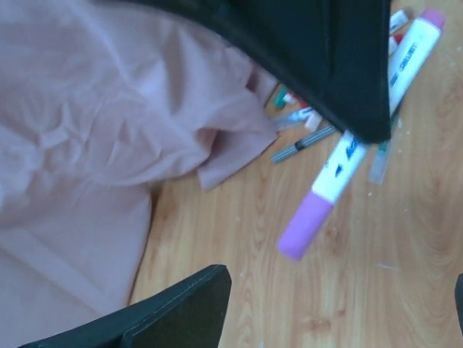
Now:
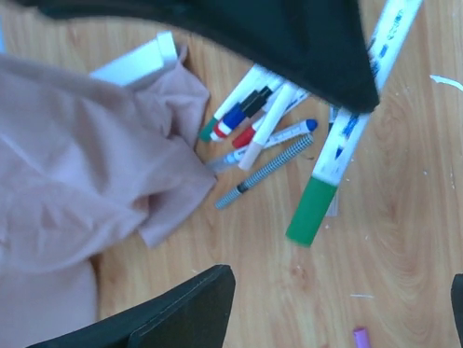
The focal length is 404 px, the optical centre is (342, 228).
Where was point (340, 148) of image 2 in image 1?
moved
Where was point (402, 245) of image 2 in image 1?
[439, 223]
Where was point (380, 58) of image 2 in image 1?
moved
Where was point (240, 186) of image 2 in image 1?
[298, 143]
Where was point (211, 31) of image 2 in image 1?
moved
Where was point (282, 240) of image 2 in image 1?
hidden
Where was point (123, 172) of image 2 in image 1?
[197, 100]
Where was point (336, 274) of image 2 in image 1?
[368, 242]
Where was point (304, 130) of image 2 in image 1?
hidden
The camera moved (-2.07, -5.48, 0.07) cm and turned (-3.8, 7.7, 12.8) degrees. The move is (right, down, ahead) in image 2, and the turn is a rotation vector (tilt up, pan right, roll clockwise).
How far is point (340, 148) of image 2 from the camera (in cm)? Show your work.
Match in image 1: it moved, so can't triangulate
Estimated depth ≈ 17.1 cm
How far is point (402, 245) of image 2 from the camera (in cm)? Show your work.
Match in image 1: (439, 223)
Lens distortion: small
Without the rotation = (439, 223) rotated by (3.8, -7.7, -12.8) degrees = (377, 182)
Shift in y = 182 - 245 = -63 px
Pixels from centre = 182 - 228 = -46 px
Depth = (focal length × move down - pixels from centre × move ahead) / shift = (404 × (-5.48) - (-46) × 0.07) / (-63) = (-2213.92 - (-3.22)) / (-63) = -2210.7 / (-63) = 35.1 cm
